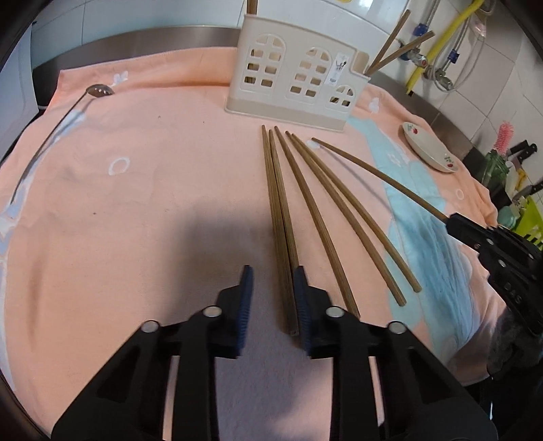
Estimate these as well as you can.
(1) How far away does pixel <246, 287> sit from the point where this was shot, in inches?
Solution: about 3.7 inches
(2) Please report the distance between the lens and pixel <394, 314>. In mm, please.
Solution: about 147 millimetres
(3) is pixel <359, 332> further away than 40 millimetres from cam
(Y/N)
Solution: Y
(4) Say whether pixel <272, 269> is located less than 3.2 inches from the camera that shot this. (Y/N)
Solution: N
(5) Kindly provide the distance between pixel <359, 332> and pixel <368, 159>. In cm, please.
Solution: about 27.9 centimetres
